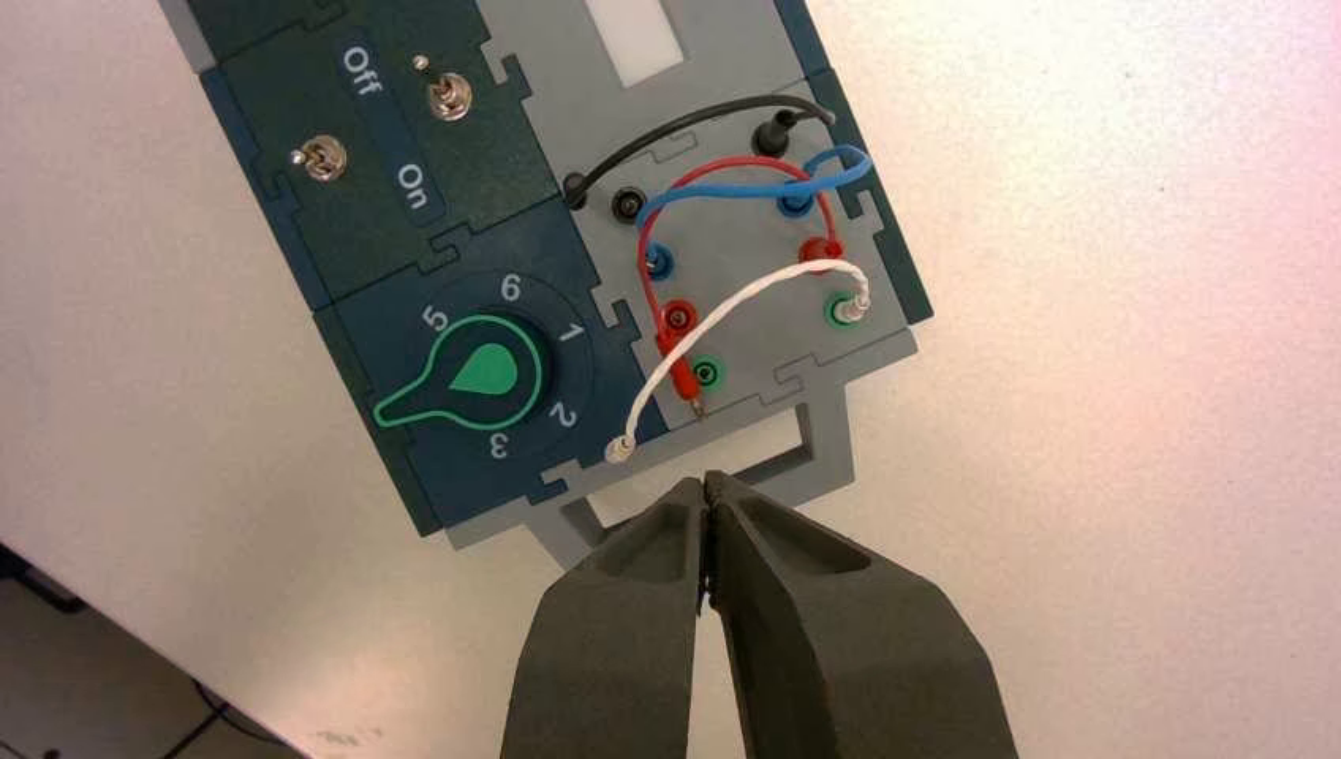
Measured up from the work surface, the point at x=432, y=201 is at 9 centimetres.
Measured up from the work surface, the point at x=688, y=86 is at 9 centimetres.
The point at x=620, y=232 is 9 centimetres above the work surface.
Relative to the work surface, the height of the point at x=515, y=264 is 9 centimetres.
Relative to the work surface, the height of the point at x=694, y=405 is 9 centimetres.
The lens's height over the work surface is 34 centimetres.
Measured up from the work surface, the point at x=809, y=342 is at 9 centimetres.
